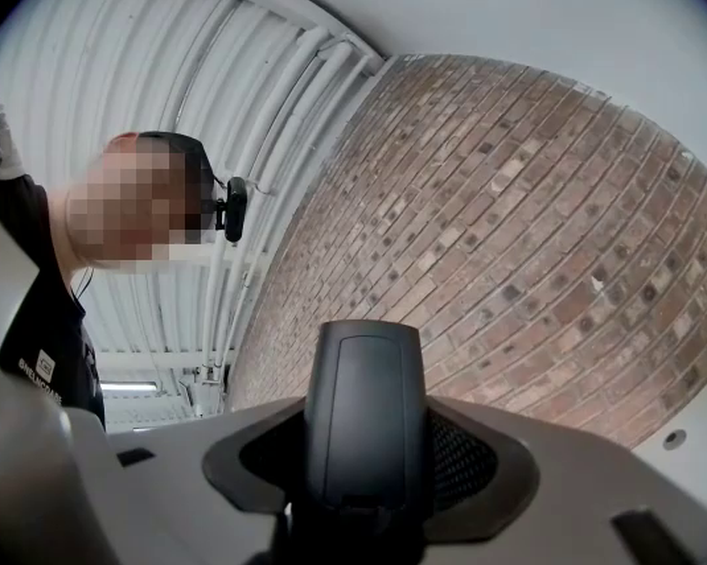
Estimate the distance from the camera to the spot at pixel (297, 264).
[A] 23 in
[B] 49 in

B

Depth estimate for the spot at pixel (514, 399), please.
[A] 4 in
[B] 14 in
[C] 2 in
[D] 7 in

B

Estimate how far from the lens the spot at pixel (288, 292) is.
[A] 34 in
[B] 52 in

B

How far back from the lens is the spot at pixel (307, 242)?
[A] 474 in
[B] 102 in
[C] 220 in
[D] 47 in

D

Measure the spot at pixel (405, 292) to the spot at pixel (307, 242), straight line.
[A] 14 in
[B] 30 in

B

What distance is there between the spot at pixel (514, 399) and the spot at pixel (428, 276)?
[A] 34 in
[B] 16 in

B

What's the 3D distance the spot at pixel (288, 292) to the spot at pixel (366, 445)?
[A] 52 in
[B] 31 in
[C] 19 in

A

